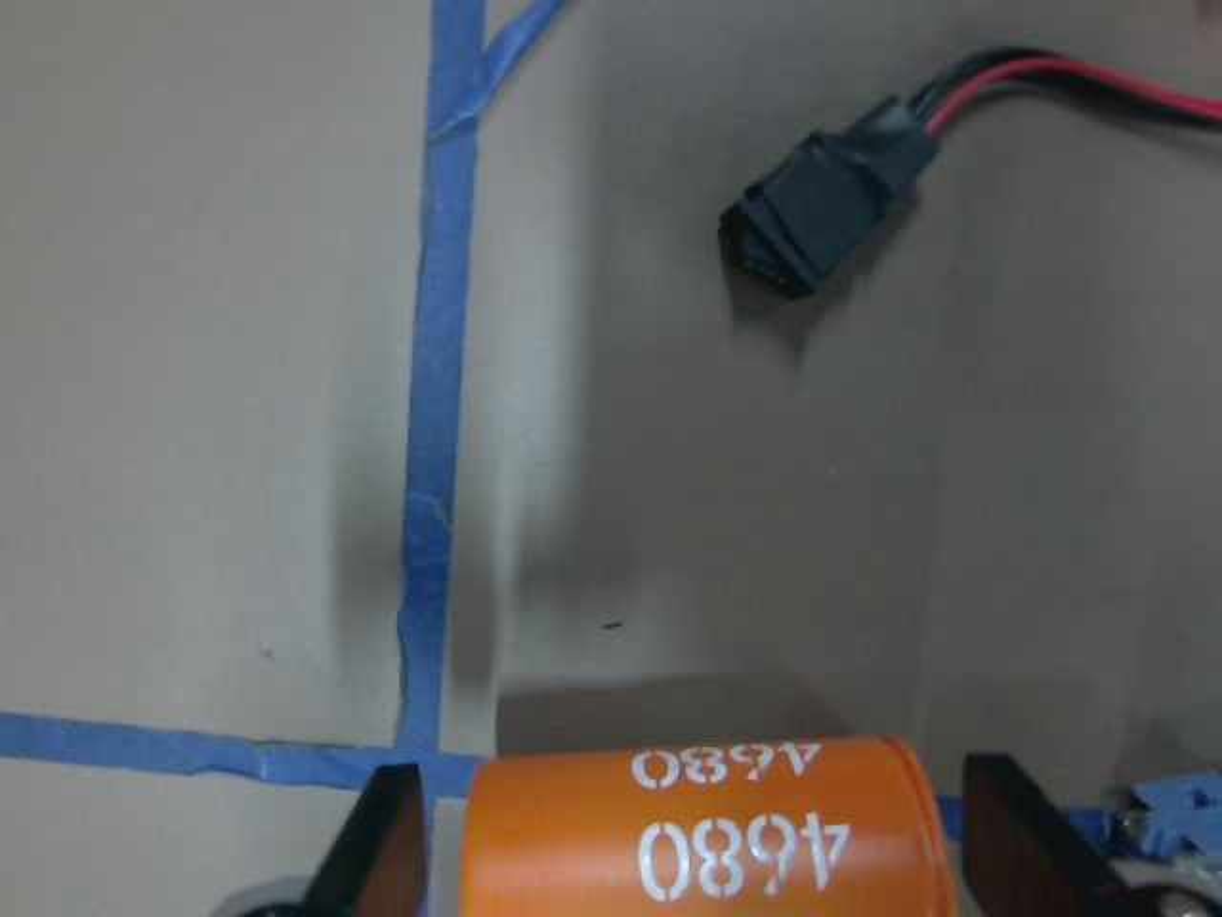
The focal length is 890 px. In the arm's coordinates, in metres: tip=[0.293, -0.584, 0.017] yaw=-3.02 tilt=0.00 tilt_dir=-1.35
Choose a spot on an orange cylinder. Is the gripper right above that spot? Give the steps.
Orange cylinder: pixel (697, 803)
Spot straight below the gripper: (685, 779)
Gap right in the image: about 0.002 m
Gap up in the image: about 0.001 m
Image right, in the arm's axes = (cos(yaw), sin(yaw)) = (cos(-3.02), sin(-3.02)) = (-0.993, -0.121)
Image up, in the arm's axes = (-sin(yaw), cos(yaw)) = (0.121, -0.993)
Move = gap right * image right + gap up * image up = 0.002 * (-0.993, -0.121) + 0.001 * (0.121, -0.993) = (-0.002, -0.001) m
Target = tip + move = (0.293, -0.584) + (-0.002, -0.001) = (0.291, -0.585) m
Distance to move = sqrt((-0.002)^2 + (-0.001)^2) = 0.002 m
Lined up (within 0.02 m)? 0.002 < 0.02, so yes
